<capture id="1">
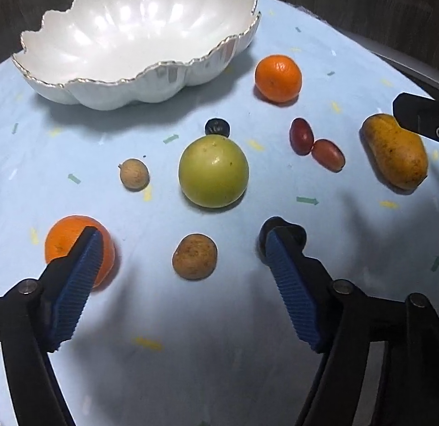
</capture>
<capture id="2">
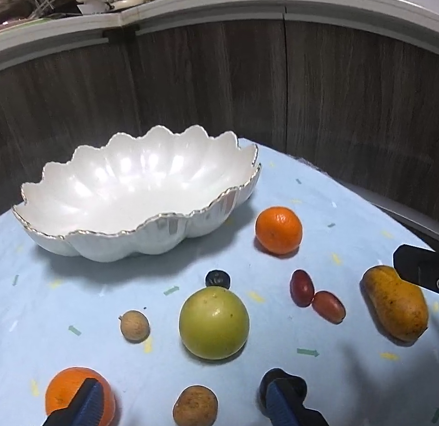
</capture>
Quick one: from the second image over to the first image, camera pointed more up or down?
down
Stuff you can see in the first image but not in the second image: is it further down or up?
down
